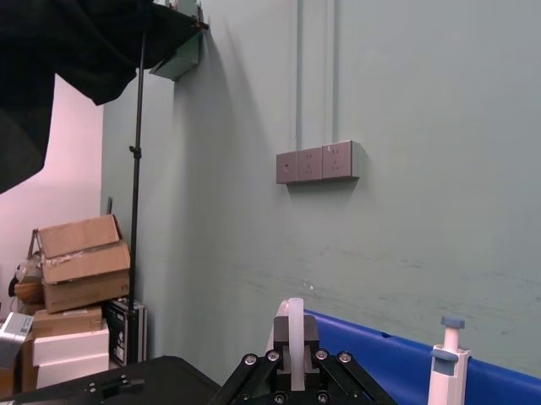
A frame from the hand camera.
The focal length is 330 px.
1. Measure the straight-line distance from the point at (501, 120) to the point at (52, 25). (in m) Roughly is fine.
It comes to 1.21 m.
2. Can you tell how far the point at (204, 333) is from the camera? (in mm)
The depth is 1321 mm.
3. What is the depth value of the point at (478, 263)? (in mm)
Close to 610 mm.
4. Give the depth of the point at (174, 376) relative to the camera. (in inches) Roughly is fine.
Close to 30 in.
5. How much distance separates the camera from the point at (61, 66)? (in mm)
The point at (61, 66) sits about 1081 mm away.
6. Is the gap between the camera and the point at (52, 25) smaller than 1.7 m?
Yep
